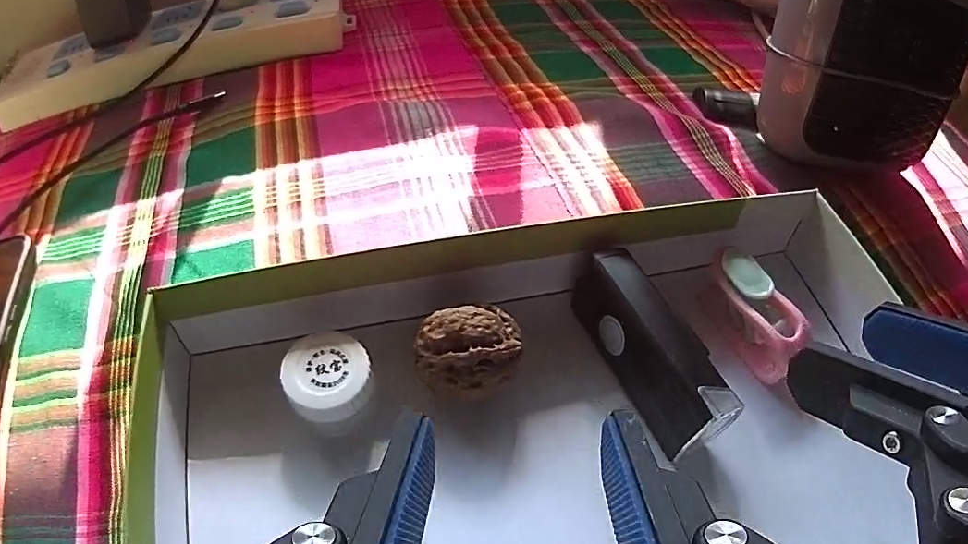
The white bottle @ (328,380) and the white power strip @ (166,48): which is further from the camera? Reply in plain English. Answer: That's the white power strip.
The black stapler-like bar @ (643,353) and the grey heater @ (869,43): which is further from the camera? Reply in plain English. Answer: That's the grey heater.
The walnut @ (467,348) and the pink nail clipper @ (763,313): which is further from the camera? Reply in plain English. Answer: That's the pink nail clipper.
